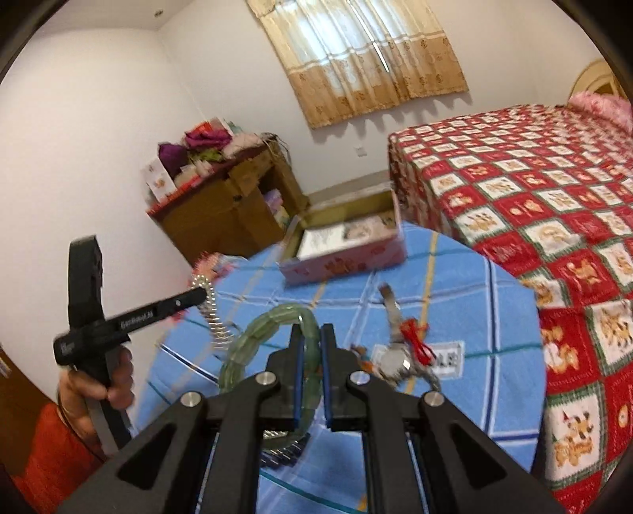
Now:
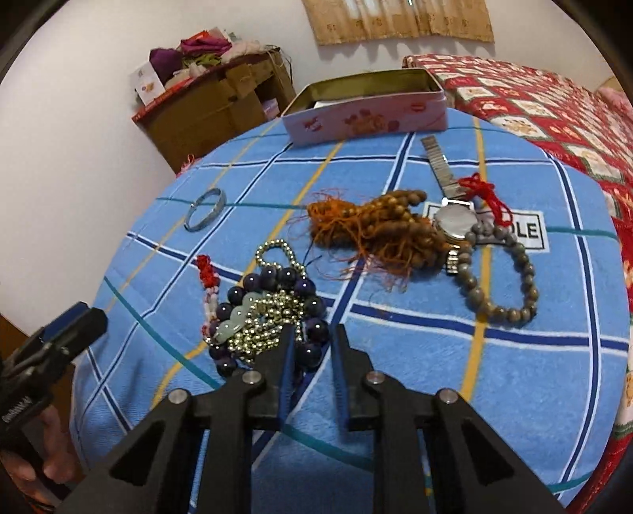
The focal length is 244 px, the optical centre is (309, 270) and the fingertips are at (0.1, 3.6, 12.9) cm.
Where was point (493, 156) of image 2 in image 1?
[437, 289]
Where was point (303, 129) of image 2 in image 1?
[294, 274]
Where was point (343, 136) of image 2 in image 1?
[324, 277]
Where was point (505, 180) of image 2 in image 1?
[440, 316]
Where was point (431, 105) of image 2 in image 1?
[389, 246]
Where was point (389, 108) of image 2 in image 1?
[356, 254]
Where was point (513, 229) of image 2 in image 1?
[435, 362]
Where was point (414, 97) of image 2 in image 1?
[374, 244]
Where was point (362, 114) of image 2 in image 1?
[337, 260]
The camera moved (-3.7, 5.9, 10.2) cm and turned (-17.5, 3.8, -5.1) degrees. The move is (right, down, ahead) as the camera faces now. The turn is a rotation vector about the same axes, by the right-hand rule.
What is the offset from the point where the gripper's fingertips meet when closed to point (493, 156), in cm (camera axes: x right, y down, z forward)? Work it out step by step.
In image 1: (437, 289)
Lens distortion: too large to triangulate
Depth by eye ≈ 15.5 cm
Right of the camera ≈ 16.8 cm
Down from the camera ≈ -10.4 cm
From the fingertips = (right, down, depth) − fingertips = (16.8, -10.4, 15.5) − (0.1, 3.6, 12.9) = (16.7, -14.0, 2.6) cm
Between the fingers? no
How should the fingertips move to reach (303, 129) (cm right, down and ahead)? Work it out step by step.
In image 1: (294, 274)
Lens distortion: too large to triangulate
Depth by eye ≈ 25.9 cm
Right of the camera ≈ -0.7 cm
Down from the camera ≈ -17.1 cm
From the fingertips = (right, down, depth) − fingertips = (-0.7, -17.1, 25.9) − (0.1, 3.6, 12.9) = (-0.8, -20.7, 13.0) cm
Between the fingers? no
